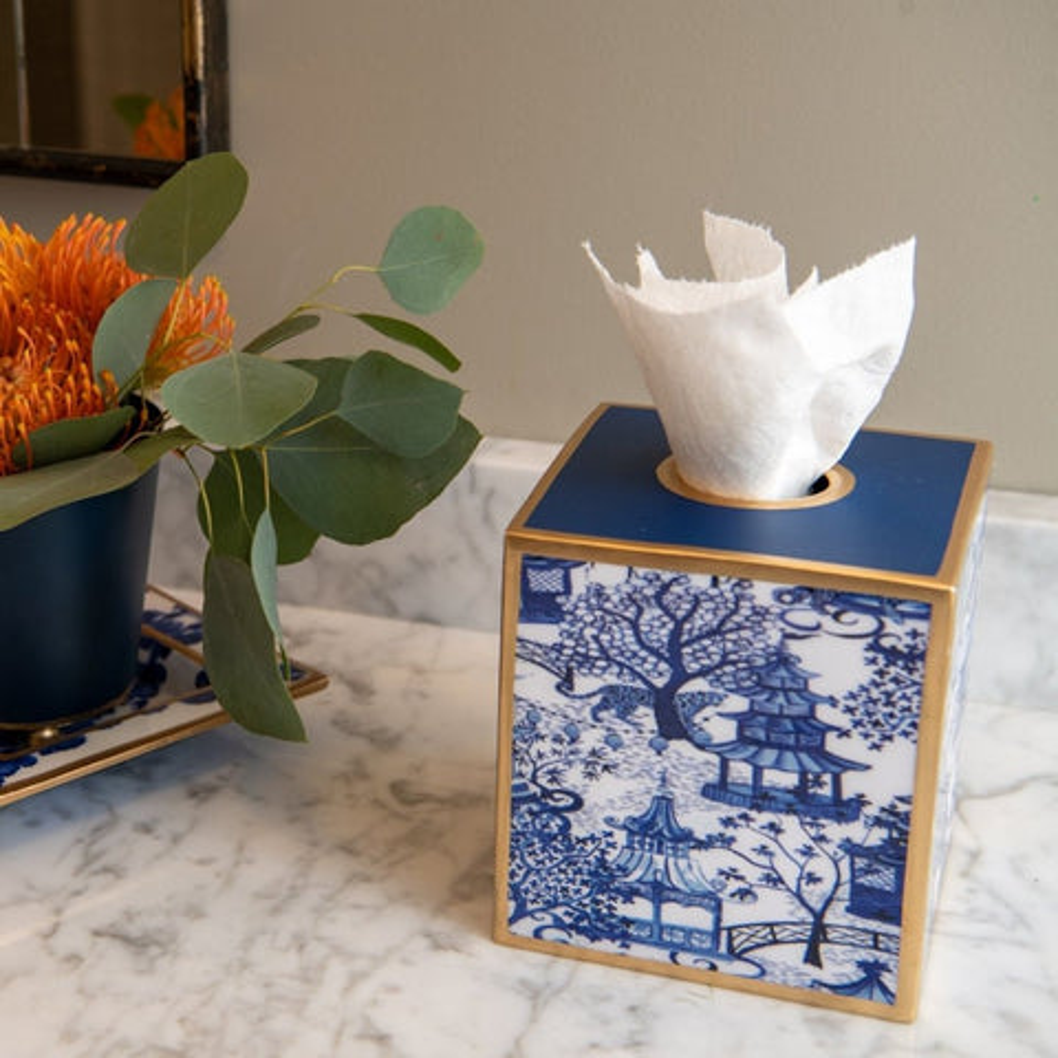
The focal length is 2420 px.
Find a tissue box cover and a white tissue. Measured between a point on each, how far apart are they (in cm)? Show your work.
Tissue box cover: at (735, 715), depth ≈ 74.5 cm
White tissue: at (765, 358), depth ≈ 75.3 cm
Gap across the image ≈ 11.1 cm
Depth gap = 75.3 − 74.5 = 0.8 cm
Total distance = √(gap across the image² + depth gap²) = √(11.1² + 0.8²) = 11.1 cm
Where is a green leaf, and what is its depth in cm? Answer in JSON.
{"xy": [360, 479], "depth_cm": 82.1}
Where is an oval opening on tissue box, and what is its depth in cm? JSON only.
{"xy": [812, 499], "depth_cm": 78.1}
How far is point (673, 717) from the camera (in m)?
0.753
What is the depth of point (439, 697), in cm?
97.9
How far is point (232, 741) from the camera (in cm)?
92.9
